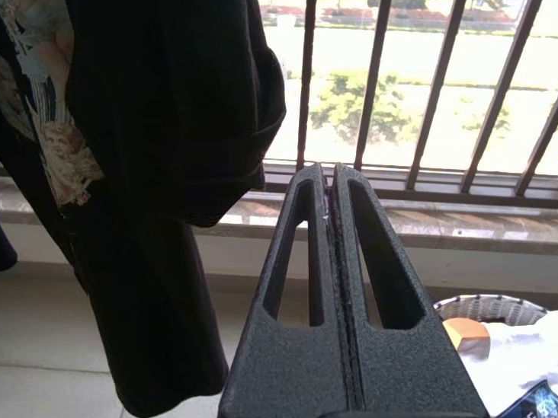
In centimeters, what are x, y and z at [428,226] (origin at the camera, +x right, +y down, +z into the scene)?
(35.1, 4.2, 117.0)

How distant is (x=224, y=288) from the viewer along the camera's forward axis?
1.388m

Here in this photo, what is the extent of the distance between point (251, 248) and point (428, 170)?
1.568 ft

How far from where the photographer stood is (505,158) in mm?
1170

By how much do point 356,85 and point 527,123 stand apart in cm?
39.8

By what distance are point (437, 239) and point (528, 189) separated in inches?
9.95

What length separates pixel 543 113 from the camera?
1081 millimetres

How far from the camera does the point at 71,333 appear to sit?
1299mm

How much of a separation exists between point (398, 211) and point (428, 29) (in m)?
0.433

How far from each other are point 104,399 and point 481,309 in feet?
2.876

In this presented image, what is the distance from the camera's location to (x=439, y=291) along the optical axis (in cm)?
130.1

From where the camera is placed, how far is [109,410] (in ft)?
3.819

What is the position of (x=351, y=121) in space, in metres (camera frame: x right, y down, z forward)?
(0.162, -0.198, 1.122)

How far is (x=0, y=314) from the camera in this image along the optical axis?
133.9 cm

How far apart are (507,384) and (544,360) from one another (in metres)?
0.093

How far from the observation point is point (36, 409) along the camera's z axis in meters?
1.168

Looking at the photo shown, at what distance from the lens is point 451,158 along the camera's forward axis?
3.874 feet

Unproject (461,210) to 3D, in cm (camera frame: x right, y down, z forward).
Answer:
(44.3, 0.4, 120.4)
